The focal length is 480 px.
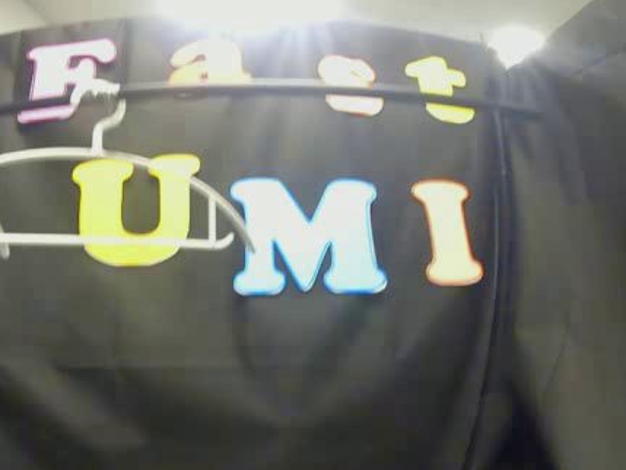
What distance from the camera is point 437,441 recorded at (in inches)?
39.01

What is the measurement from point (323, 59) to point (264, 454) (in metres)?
1.17

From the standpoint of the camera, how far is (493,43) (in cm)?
152.0

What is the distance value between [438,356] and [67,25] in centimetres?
144.5

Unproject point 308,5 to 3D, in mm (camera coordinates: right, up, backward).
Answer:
(114, 1875, -3027)

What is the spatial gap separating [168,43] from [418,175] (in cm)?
78.6

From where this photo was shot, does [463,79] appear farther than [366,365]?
Yes

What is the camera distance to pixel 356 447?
0.93 meters

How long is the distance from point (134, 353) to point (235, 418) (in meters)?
0.26

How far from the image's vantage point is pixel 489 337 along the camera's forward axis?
105.3 centimetres

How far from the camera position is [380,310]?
102.1cm

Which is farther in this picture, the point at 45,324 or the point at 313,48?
the point at 313,48

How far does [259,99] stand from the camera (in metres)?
1.19

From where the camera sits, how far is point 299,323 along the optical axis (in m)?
0.97

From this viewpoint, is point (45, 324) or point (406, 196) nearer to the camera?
point (45, 324)

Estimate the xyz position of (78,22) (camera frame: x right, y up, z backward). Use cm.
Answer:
(-63.1, 78.0, -117.8)

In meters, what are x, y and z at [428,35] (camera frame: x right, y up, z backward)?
(0.431, 0.753, -1.414)

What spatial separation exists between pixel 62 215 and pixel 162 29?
2.300ft

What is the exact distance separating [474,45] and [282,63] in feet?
2.30

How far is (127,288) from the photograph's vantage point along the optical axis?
92.6 cm

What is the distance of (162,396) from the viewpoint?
0.86 meters
